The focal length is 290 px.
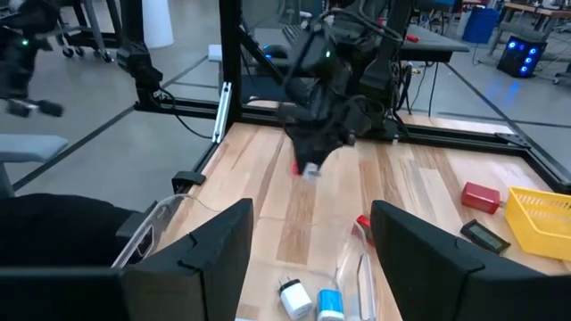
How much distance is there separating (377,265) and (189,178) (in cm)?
36.8

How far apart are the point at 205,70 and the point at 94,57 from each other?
169.4cm

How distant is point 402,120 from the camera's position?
82.0 centimetres

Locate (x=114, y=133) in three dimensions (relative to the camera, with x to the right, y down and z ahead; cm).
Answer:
(-138.0, -23.3, 233.0)

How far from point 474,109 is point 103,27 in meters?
4.681

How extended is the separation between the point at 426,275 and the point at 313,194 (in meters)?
0.483

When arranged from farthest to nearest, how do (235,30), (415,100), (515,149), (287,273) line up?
(415,100) > (515,149) > (235,30) > (287,273)

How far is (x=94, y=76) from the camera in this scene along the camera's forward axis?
132.28 inches

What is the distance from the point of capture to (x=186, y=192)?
0.540 m

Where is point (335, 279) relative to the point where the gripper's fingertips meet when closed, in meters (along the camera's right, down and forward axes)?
(0.061, 0.146, 0.296)

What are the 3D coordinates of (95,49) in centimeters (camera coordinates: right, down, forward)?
(-246.9, -146.9, 374.3)

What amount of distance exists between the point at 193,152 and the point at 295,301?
1.942 meters

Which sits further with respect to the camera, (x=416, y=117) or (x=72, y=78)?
(x=72, y=78)

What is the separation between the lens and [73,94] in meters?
2.908

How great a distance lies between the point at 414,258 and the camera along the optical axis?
3.00 inches

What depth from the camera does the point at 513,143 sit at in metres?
0.723

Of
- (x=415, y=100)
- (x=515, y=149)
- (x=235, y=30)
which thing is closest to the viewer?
(x=235, y=30)

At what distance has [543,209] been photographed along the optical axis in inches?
20.13

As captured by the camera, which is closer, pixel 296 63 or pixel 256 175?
pixel 296 63

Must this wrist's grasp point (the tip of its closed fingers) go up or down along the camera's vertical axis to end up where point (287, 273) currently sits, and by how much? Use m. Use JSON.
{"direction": "down", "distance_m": 0.139}

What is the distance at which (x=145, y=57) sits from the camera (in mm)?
718

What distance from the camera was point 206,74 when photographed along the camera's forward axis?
3.488 metres

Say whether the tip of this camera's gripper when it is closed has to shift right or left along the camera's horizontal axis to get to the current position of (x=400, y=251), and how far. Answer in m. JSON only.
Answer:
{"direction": "right", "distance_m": 0.023}

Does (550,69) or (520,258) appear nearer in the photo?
(520,258)

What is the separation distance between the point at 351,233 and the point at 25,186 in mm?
2122

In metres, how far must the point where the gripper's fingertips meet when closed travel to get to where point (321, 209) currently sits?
0.421

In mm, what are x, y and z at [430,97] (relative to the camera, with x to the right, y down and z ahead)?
(1679, -745, 3331)
